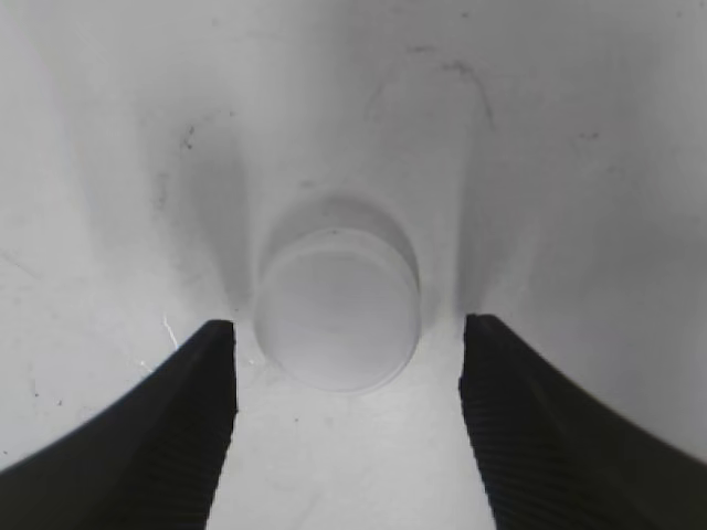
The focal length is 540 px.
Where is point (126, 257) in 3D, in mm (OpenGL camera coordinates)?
(-55, -3, -130)

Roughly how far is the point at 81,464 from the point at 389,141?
0.078 m

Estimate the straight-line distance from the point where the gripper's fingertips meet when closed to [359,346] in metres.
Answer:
0.005

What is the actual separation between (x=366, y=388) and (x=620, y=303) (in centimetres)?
6.0

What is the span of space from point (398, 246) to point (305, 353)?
0.034 m

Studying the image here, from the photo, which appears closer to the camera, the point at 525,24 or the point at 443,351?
the point at 525,24

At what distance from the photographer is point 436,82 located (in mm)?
108

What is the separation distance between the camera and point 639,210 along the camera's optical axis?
0.113m

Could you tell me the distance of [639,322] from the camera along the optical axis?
0.398 ft

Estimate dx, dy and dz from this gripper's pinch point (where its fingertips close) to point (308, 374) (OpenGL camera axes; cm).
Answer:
(-1.0, -0.6, -0.7)

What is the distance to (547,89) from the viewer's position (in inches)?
4.20

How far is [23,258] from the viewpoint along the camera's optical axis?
133mm

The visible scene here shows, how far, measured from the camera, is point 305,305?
12.5 cm

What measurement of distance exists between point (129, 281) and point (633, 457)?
0.364 feet

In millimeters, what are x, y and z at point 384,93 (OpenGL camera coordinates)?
(6, 31, -110)

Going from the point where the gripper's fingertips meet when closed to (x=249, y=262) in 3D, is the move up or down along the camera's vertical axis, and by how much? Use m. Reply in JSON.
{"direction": "up", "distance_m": 0.021}

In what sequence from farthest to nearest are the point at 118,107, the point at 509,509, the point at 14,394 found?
the point at 14,394 → the point at 118,107 → the point at 509,509

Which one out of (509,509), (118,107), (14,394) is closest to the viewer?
(509,509)

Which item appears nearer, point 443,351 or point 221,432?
point 221,432

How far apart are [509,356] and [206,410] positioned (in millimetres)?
55

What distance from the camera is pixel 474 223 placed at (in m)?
0.118

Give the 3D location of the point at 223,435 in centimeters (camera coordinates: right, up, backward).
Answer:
(-2.7, -3.8, -10.9)

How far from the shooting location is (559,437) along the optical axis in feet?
0.245

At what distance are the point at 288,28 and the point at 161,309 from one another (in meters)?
0.073

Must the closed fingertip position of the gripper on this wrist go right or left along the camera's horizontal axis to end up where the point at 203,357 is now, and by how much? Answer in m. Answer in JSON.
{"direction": "left", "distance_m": 0.026}

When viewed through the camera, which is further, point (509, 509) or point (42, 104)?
point (42, 104)

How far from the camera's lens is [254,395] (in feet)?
0.457
